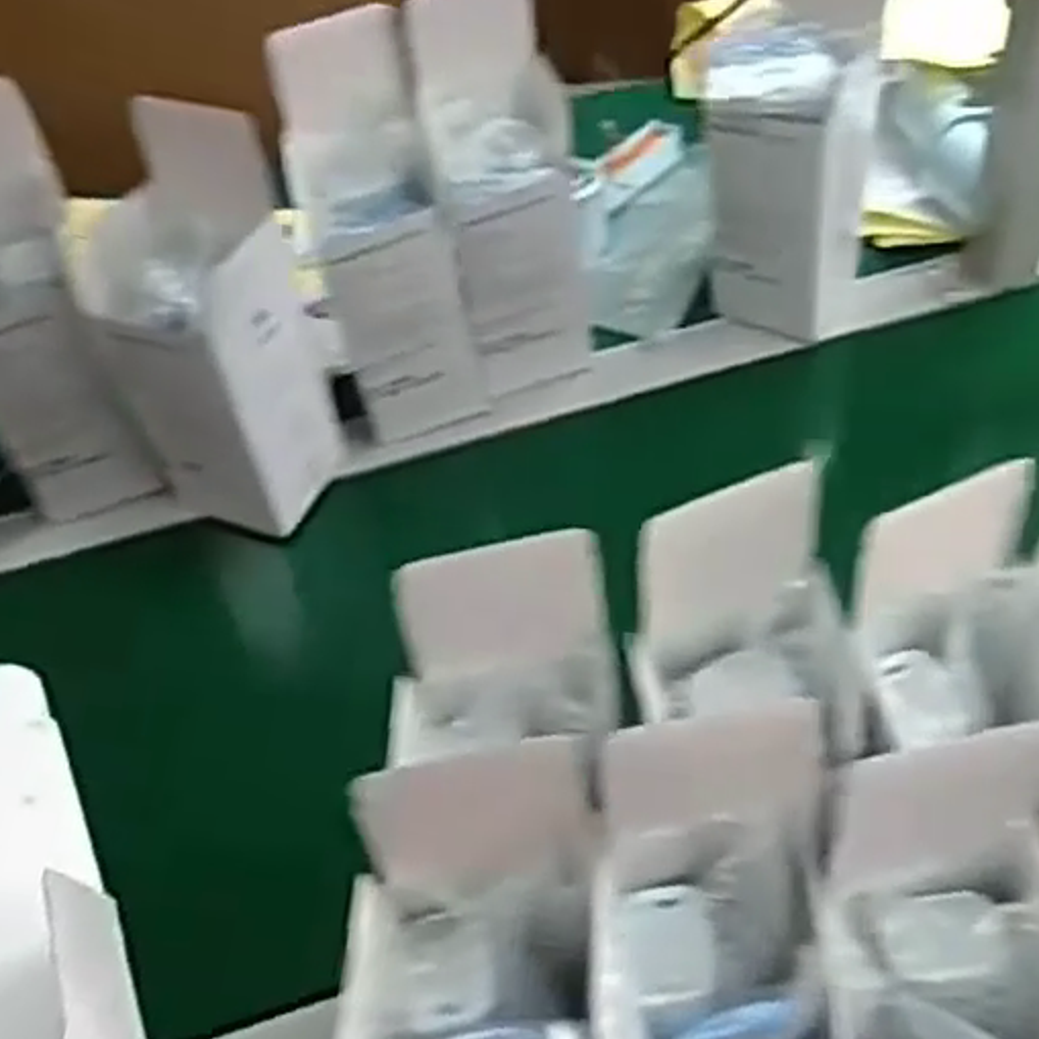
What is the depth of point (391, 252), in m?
0.709
